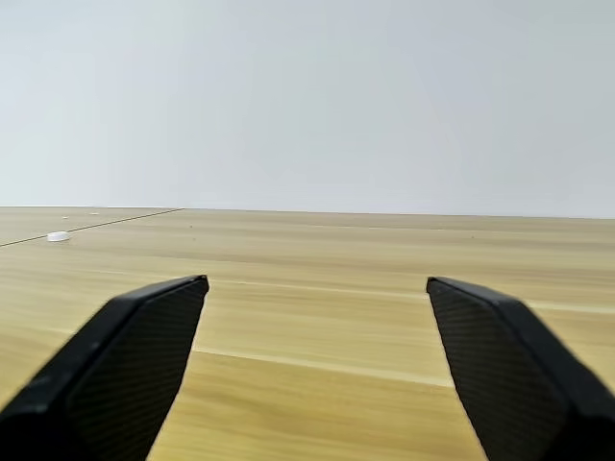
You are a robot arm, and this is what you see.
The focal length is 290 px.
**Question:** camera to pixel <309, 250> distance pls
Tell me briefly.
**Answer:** Close to 396 millimeters.

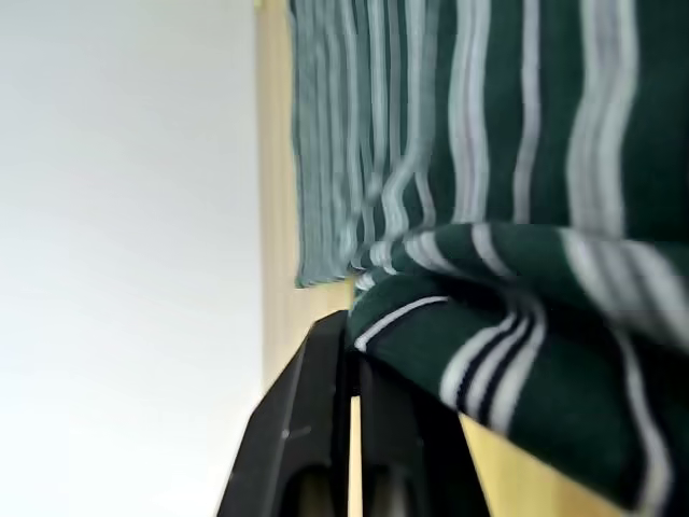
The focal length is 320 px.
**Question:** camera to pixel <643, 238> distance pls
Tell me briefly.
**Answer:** Close to 73 millimeters.

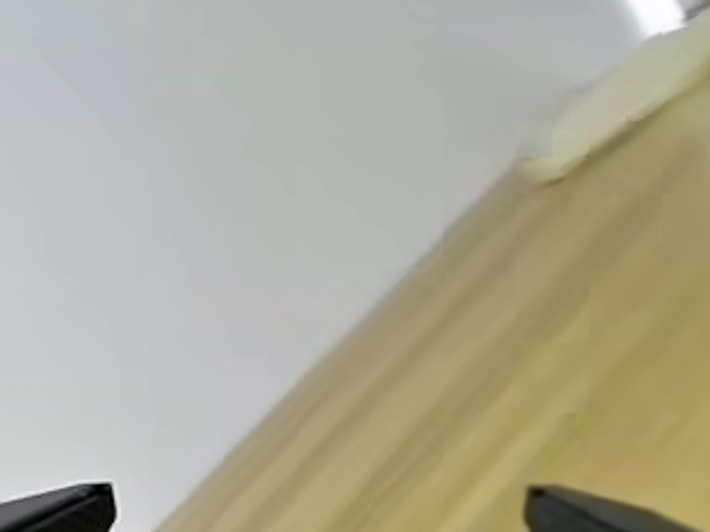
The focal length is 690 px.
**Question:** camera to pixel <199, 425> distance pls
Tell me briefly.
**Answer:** Close to 563 millimeters.

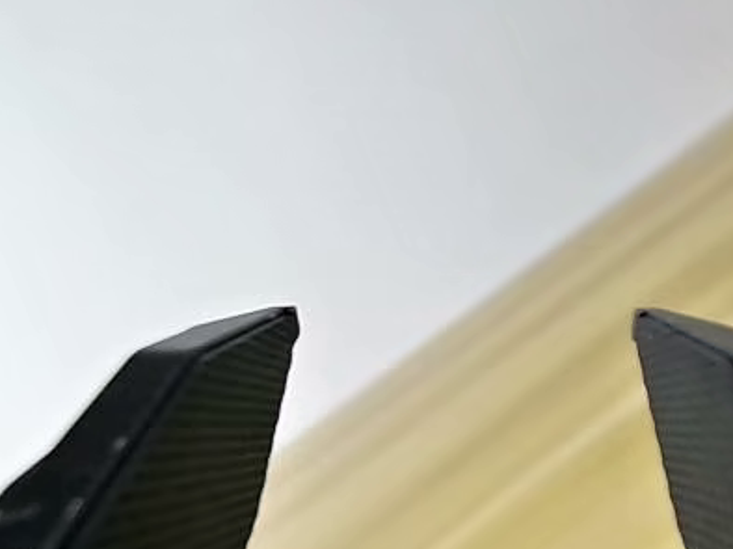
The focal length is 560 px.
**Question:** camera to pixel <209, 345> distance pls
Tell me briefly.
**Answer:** Close to 77 millimeters.

